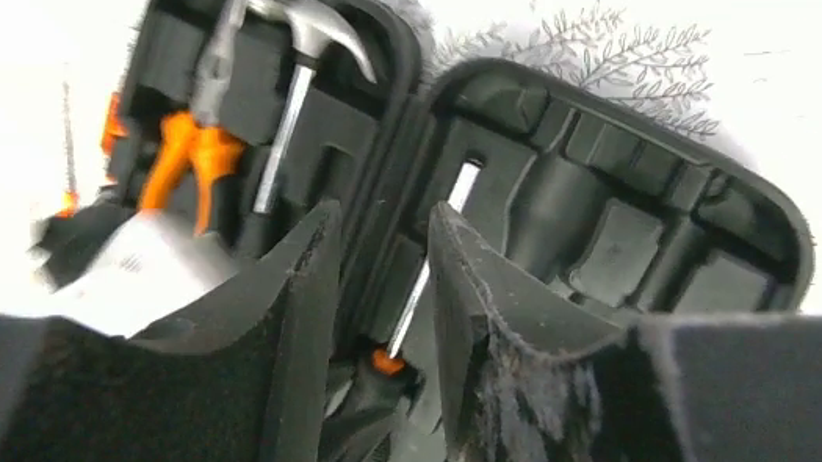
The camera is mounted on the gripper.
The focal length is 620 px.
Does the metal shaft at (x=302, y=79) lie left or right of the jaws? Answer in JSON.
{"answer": "left"}
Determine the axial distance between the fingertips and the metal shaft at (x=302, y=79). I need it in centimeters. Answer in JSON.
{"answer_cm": 11.1}
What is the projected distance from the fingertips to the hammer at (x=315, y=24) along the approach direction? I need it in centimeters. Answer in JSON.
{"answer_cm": 12.4}
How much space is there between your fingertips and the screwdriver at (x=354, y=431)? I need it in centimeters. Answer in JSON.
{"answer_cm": 12.0}
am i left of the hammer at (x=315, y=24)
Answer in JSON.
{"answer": false}
